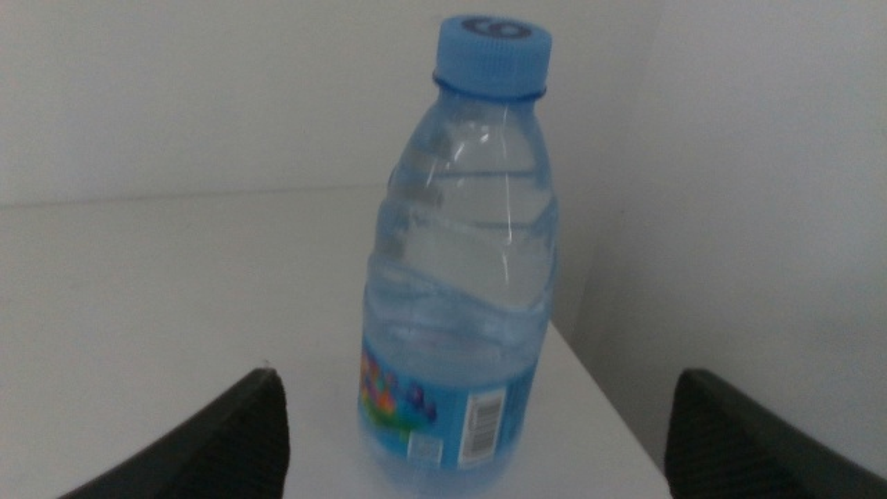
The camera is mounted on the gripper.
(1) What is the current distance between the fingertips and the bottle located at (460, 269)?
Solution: 71 mm
